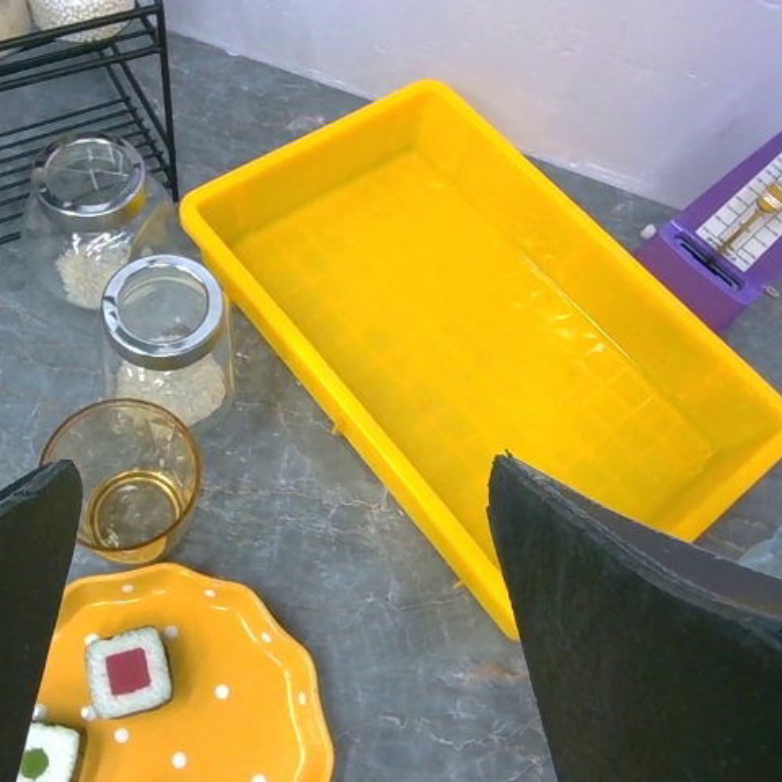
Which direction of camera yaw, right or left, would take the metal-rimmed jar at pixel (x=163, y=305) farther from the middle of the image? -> right
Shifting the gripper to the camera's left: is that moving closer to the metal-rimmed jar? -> yes
